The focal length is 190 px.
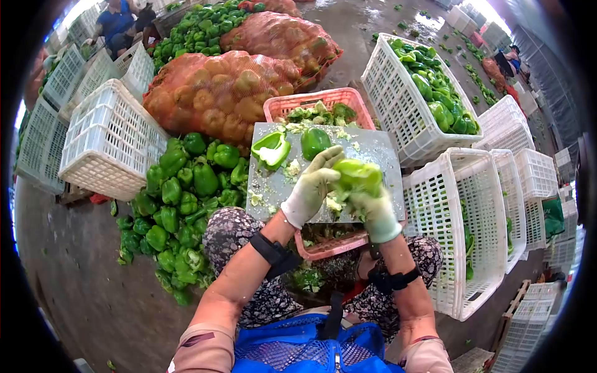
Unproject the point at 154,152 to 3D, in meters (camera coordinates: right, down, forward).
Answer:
(-0.603, -0.115, 0.617)

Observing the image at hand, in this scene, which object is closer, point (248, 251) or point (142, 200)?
point (248, 251)

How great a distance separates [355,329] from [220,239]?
0.341 meters

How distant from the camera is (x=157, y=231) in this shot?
54.0cm

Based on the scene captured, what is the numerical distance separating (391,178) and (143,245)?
3.131 feet

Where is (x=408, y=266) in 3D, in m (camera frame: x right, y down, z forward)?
(0.191, 0.153, 0.275)

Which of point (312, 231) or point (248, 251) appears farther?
point (312, 231)

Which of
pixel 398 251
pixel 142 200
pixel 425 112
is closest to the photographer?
pixel 398 251

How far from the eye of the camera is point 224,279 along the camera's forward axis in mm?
268

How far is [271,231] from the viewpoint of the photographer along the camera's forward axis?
1.012ft

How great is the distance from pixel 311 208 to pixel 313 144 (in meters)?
0.241

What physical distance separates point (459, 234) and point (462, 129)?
36.1 cm

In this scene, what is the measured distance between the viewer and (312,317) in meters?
0.332

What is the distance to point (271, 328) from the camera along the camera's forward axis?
1.019ft

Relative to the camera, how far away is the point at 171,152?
1.985 ft

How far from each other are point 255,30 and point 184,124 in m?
0.651

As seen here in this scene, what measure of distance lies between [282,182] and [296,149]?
10.4 cm

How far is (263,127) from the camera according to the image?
0.557 meters

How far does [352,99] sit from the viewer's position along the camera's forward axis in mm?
656

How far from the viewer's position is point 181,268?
1.821ft

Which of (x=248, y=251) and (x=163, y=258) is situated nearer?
(x=248, y=251)

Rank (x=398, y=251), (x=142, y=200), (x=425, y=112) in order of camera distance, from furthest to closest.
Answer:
(x=142, y=200) → (x=425, y=112) → (x=398, y=251)

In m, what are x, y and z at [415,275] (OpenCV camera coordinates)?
(0.208, 0.174, 0.269)
